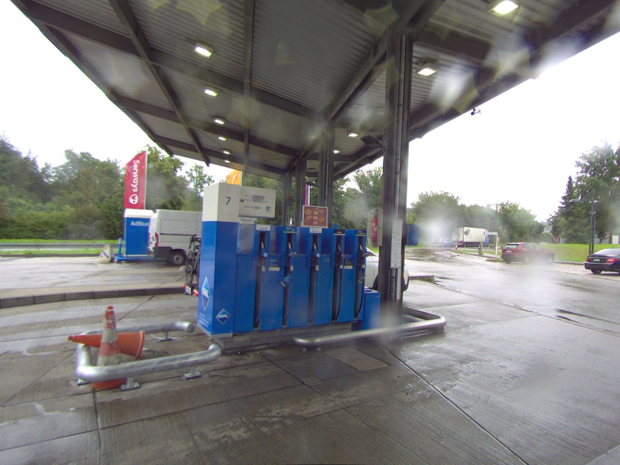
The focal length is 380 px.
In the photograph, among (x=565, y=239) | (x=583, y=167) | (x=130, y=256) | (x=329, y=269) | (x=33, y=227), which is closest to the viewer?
(x=329, y=269)

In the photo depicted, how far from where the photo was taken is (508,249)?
96.4 ft

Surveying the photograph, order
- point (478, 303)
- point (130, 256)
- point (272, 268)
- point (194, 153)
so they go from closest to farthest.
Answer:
point (272, 268)
point (478, 303)
point (130, 256)
point (194, 153)

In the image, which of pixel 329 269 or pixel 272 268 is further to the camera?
pixel 329 269

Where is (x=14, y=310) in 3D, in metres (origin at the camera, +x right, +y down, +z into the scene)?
(-5.22, 1.33, 7.00)

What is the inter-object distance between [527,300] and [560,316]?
1.88 metres

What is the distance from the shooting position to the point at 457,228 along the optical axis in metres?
77.3

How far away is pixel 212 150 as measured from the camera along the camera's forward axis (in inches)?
844

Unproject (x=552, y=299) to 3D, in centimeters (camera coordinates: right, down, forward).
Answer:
(598, 158, 911)

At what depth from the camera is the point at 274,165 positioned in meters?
23.2

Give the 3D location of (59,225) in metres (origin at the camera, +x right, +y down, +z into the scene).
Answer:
(-24.75, -0.68, 38.93)

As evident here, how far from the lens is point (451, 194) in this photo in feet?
253

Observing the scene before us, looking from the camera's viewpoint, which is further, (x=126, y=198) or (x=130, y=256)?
(x=126, y=198)

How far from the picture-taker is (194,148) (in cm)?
2096

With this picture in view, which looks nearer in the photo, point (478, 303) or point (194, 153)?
point (478, 303)

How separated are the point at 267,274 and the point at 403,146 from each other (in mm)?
3278

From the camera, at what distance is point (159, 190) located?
1650 inches

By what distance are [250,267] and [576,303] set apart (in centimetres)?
800

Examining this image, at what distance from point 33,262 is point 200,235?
15325mm

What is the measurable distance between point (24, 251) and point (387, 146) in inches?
888

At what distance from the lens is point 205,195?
16.1ft

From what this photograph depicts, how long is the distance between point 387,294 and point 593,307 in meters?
5.44

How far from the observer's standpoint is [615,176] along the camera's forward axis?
4582 cm
